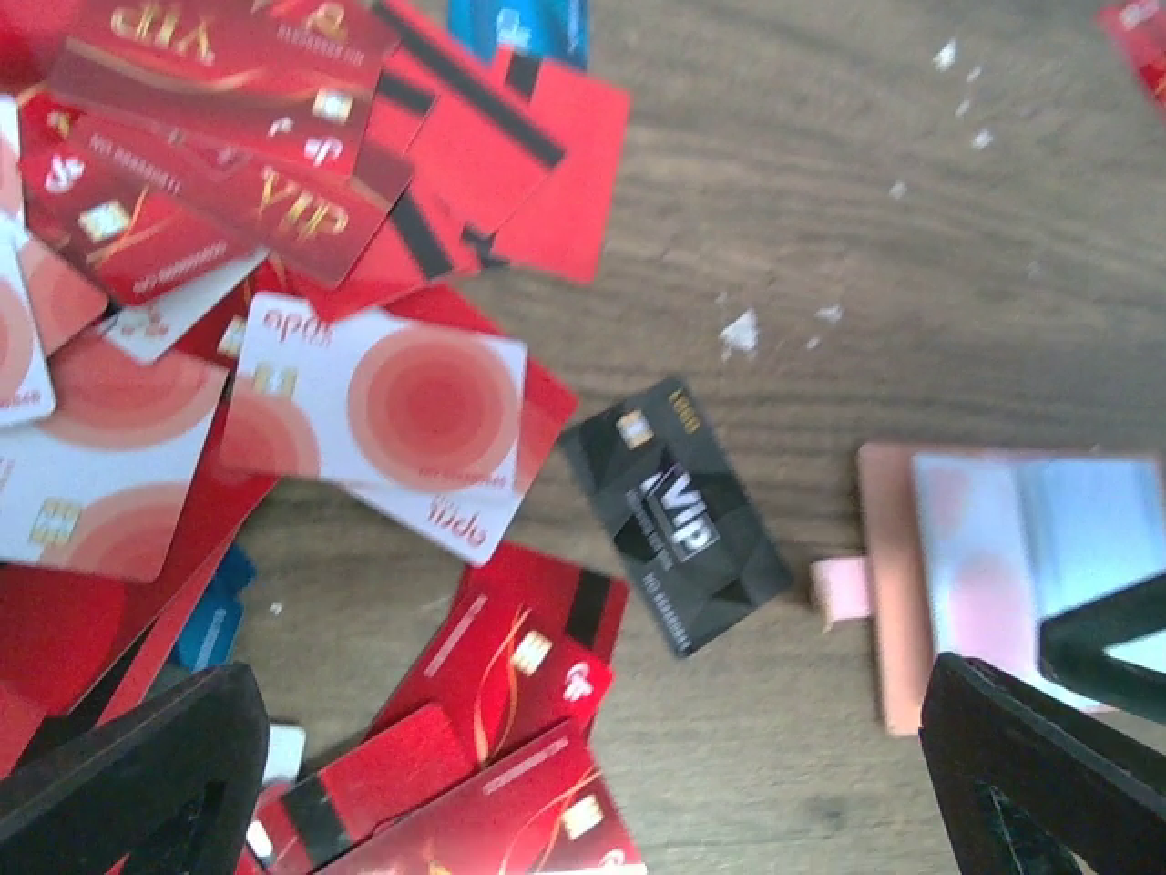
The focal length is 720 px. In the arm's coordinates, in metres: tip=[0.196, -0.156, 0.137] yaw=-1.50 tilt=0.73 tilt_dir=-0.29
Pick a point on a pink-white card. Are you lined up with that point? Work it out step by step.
Pink-white card: pixel (374, 400)
Spot straight below the gripper: (467, 658)
Offset right in the picture ≈ -0.031 m
Offset up in the picture ≈ 0.077 m
Picture right, in the arm's axes = (cos(yaw), sin(yaw)) = (cos(-1.50), sin(-1.50)) = (0.071, -0.997)
Picture up, in the arm's axes = (-sin(yaw), cos(yaw)) = (0.997, 0.071)
Move = offset right × picture right + offset up × picture up = -0.031 × (0.071, -0.997) + 0.077 × (0.997, 0.071) = (0.075, 0.036) m
Goal = tip + move = (0.196, -0.156) + (0.075, 0.036) = (0.271, -0.120) m
Length of the move = √(0.075² + 0.036²) = 0.083 m
Lined up (within 0.02 m)? 0.083 ≥ 0.02, so no
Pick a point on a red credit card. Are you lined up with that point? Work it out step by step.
Red credit card: pixel (208, 68)
Spot straight below the gripper: (467, 658)
Offset right in the picture ≈ -0.087 m
Offset up in the picture ≈ 0.181 m
Picture right, in the arm's axes = (cos(yaw), sin(yaw)) = (cos(-1.50), sin(-1.50)) = (0.071, -0.997)
Picture up, in the arm's axes = (-sin(yaw), cos(yaw)) = (0.997, 0.071)
Move = offset right × picture right + offset up × picture up = -0.087 × (0.071, -0.997) + 0.181 × (0.997, 0.071) = (0.174, 0.100) m
Goal = tip + move = (0.196, -0.156) + (0.174, 0.100) = (0.370, -0.056) m
Length of the move = √(0.174² + 0.100²) = 0.201 m
Lined up (within 0.02 m)? 0.201 ≥ 0.02, so no
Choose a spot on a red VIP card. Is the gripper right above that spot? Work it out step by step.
Red VIP card: pixel (305, 824)
Spot straight below the gripper: (467, 658)
Offset right in the picture ≈ -0.043 m
Offset up in the picture ≈ -0.042 m
Picture right, in the arm's axes = (cos(yaw), sin(yaw)) = (cos(-1.50), sin(-1.50)) = (0.071, -0.997)
Picture up, in the arm's axes = (-sin(yaw), cos(yaw)) = (0.997, 0.071)
Move = offset right × picture right + offset up × picture up = -0.043 × (0.071, -0.997) + (-0.042) × (0.997, 0.071) = (-0.045, 0.040) m
Goal = tip + move = (0.196, -0.156) + (-0.045, 0.040) = (0.151, -0.116) m
Length of the move = √((-0.045)² + 0.040²) = 0.060 m
Lined up (within 0.02 m)? 0.060 ≥ 0.02, so no
